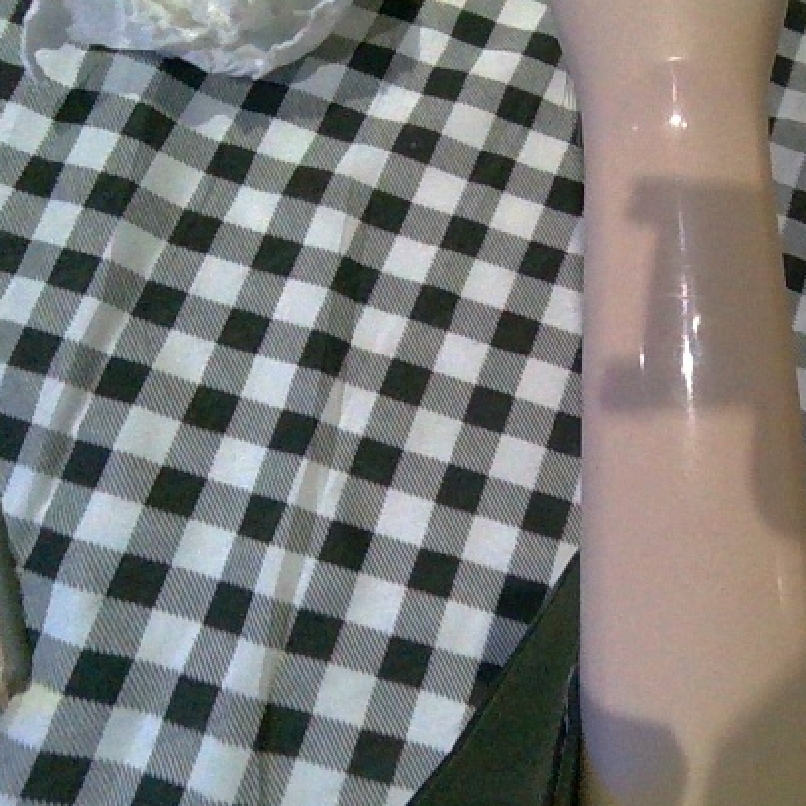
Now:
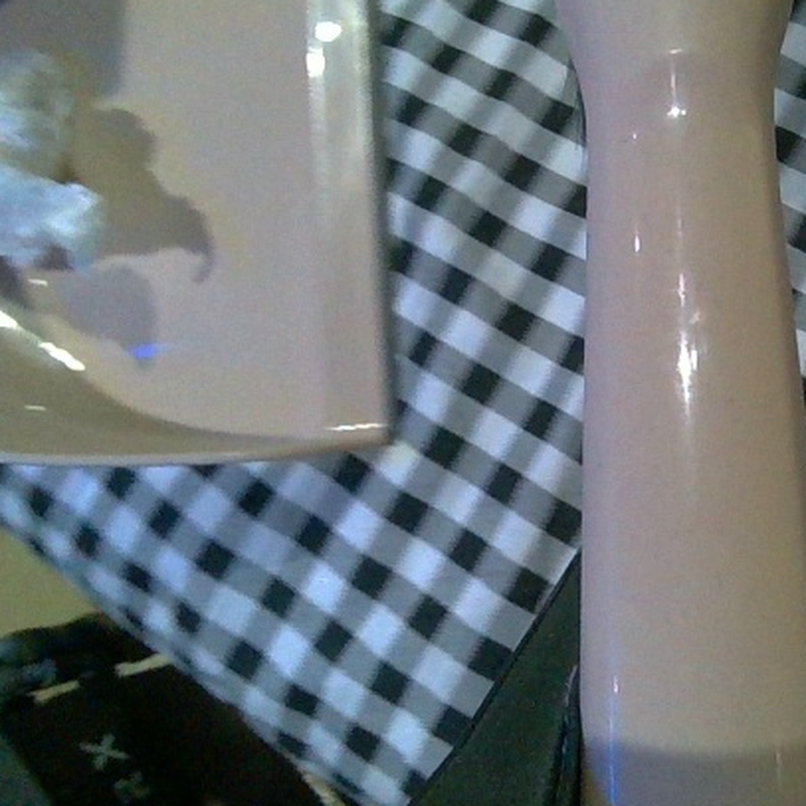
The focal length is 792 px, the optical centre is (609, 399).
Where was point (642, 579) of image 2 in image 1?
moved
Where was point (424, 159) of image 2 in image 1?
[18, 302]
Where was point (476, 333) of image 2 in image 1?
[124, 515]
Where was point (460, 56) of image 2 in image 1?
[51, 167]
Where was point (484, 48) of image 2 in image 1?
[83, 155]
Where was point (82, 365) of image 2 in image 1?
out of view
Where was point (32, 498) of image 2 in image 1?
out of view
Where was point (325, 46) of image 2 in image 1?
out of view
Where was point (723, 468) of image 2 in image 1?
moved
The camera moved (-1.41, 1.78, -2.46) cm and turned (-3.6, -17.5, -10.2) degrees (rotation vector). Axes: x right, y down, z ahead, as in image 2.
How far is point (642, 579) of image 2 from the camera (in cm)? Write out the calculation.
Same point in image 1: it moved, so can't triangulate
Depth ≈ 7.4 cm
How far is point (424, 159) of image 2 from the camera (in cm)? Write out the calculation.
Same point in image 1: (18, 302)
Lens distortion: too large to triangulate
Depth ≈ 23.0 cm
